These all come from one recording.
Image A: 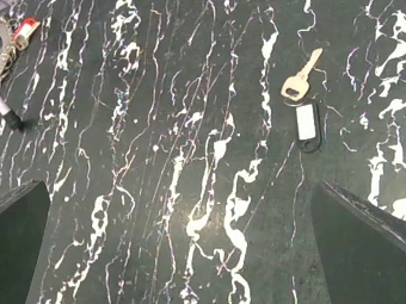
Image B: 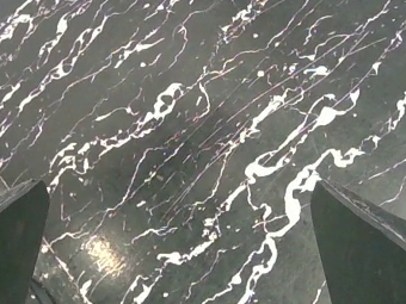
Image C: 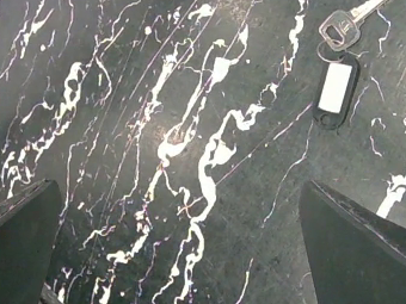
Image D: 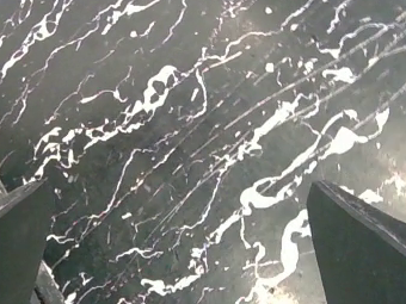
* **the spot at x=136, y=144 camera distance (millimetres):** 397
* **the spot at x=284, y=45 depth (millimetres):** 360
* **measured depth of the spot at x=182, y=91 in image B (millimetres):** 471
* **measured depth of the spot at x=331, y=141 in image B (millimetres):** 391
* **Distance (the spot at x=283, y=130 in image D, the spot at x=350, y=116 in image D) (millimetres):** 48
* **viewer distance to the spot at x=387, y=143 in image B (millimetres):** 374
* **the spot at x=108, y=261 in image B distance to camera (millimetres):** 413
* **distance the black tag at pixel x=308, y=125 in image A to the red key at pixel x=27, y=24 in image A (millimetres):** 508
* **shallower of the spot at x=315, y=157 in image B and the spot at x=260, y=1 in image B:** spot at x=315, y=157 in image B
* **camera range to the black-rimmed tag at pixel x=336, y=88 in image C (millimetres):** 291
